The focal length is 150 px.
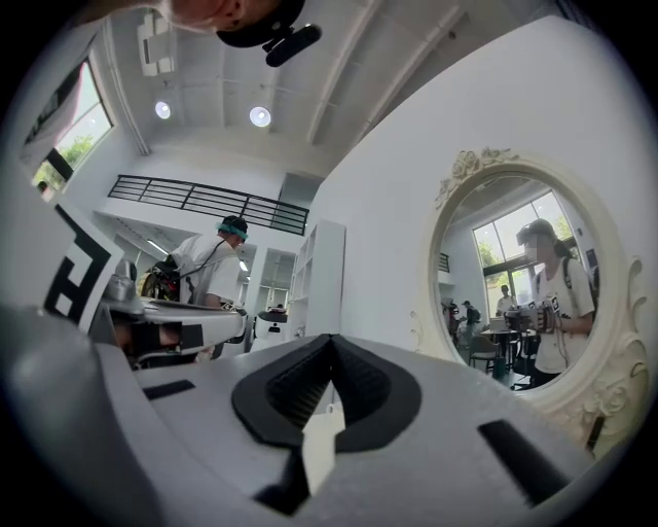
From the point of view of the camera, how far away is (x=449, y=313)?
0.400 meters

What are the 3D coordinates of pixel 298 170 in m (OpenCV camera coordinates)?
(-1.010, -2.743, 4.373)

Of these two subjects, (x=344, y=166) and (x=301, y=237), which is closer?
(x=344, y=166)

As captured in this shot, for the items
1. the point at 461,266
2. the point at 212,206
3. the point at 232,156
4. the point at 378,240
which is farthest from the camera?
the point at 232,156

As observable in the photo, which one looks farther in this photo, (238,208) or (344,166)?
(238,208)

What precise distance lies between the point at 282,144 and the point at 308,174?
4.733ft

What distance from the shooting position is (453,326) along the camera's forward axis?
0.376 m

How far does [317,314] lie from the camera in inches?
39.79

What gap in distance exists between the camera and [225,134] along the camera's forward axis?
3.623 metres

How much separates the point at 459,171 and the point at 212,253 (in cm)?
112.1

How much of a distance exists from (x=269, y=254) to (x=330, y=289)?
2.950 meters

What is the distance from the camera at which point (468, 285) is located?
14.55 inches

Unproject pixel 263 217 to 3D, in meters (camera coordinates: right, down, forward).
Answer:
(-1.709, -1.037, 3.666)

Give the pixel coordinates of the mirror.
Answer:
(515,289)

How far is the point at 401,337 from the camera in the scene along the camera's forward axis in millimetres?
509

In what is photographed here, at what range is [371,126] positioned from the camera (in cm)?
352.0

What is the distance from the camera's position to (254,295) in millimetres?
2812

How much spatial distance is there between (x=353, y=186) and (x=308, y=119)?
13.958ft
